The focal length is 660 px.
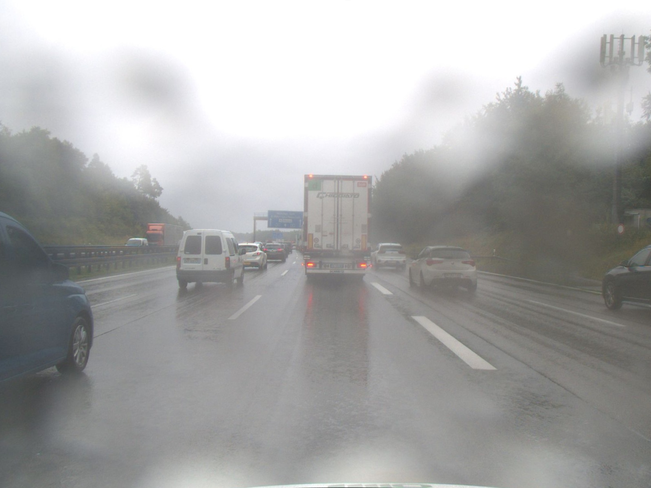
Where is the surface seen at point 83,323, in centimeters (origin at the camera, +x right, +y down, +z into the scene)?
(-277, 86, 762)

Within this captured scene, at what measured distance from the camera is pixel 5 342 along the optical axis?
5.53 metres

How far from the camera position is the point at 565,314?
1444cm

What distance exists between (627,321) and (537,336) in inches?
175

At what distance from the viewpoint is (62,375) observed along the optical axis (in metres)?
7.12

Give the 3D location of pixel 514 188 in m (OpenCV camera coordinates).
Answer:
(16.38, -4.55, 56.28)

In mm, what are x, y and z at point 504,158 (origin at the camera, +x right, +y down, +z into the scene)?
(18639, -8454, 67705)

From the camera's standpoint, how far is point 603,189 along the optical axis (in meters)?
67.3

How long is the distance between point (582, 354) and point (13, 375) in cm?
711

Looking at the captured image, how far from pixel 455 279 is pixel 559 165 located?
147 ft

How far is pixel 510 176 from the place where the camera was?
68403mm

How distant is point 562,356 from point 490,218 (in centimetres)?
7223

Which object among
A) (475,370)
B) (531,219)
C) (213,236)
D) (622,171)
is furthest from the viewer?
(622,171)

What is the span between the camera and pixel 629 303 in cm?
1551

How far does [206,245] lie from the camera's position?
2123 cm

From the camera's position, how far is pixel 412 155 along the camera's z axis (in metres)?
24.6

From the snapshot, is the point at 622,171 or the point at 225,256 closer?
the point at 225,256

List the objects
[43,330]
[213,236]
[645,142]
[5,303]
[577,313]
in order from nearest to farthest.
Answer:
1. [5,303]
2. [43,330]
3. [577,313]
4. [213,236]
5. [645,142]

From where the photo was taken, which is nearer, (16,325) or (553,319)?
(16,325)

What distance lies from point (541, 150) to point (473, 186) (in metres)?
20.4

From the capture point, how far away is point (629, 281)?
15548 millimetres

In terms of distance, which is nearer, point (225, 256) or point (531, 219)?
point (225, 256)

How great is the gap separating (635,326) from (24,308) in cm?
1094
